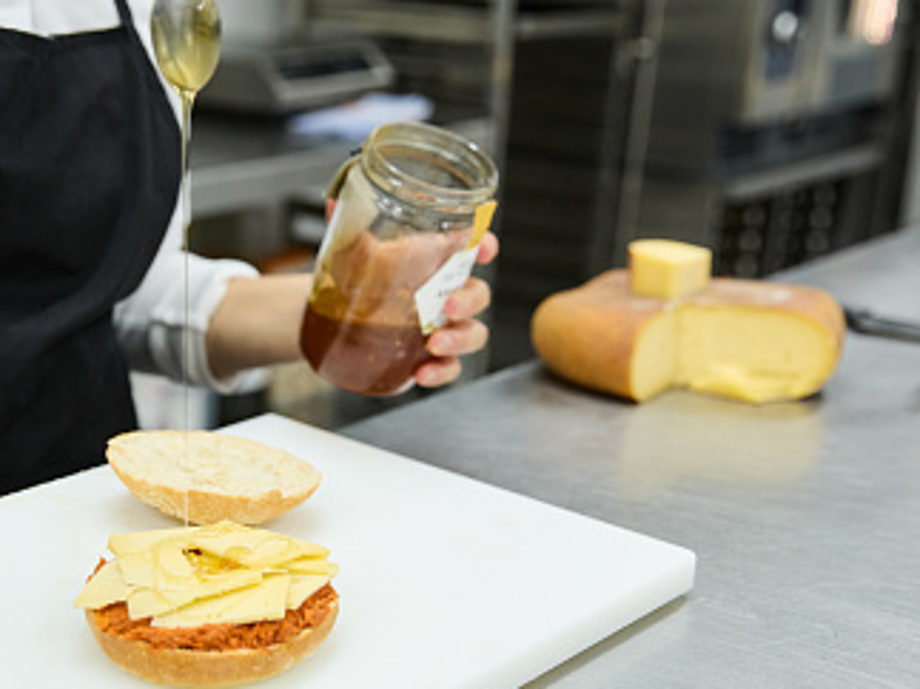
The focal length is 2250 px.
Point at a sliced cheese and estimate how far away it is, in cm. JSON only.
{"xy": [209, 576], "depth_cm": 99.9}
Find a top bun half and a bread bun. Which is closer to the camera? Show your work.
Top bun half: pixel (212, 476), depth ~ 117.1 cm
Bread bun: pixel (220, 653), depth ~ 96.5 cm
Depths: 96.5 < 117.1
Closer to the camera: bread bun
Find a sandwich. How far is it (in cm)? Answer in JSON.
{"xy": [209, 605], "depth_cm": 98.0}
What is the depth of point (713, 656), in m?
1.06
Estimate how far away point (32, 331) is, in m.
1.33
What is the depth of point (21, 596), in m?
1.06
